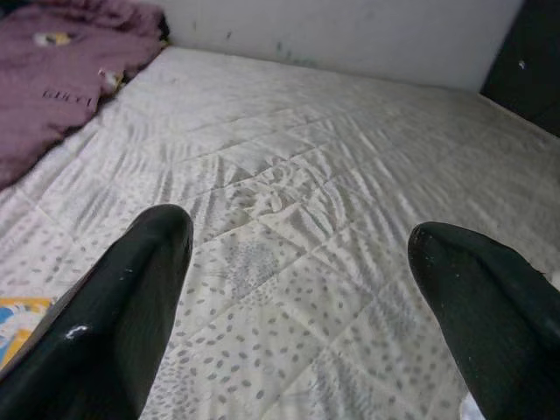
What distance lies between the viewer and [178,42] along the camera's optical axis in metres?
1.231

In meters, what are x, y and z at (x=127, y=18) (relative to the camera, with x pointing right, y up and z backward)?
(-0.474, 0.585, -1.082)

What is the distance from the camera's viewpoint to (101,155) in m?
0.570

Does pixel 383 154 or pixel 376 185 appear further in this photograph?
pixel 383 154

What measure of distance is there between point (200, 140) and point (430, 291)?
625mm

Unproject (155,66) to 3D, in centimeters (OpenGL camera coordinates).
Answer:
(-35.3, 39.8, -98.5)

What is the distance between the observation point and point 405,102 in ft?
3.734

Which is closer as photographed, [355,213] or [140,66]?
[355,213]

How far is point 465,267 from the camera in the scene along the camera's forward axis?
0.075 metres

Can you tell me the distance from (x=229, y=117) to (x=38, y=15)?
75.8 centimetres

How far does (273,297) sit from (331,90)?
870 millimetres

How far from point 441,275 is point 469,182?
2.363 feet

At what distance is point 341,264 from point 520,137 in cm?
90.4

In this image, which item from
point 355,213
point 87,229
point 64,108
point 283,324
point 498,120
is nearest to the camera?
point 283,324

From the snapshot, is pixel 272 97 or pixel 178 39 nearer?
pixel 272 97

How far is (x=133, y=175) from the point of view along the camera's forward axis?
53.7cm

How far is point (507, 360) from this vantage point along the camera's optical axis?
0.064m

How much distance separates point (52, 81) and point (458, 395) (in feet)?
2.803

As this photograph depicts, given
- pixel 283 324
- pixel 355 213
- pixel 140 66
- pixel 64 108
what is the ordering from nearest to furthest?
pixel 283 324, pixel 355 213, pixel 64 108, pixel 140 66

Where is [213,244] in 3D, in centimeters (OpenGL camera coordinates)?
(-8.4, -4.2, -44.0)

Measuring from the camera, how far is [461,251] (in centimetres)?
7.7

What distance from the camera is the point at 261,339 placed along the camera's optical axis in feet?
1.111

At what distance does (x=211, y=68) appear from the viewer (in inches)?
41.98
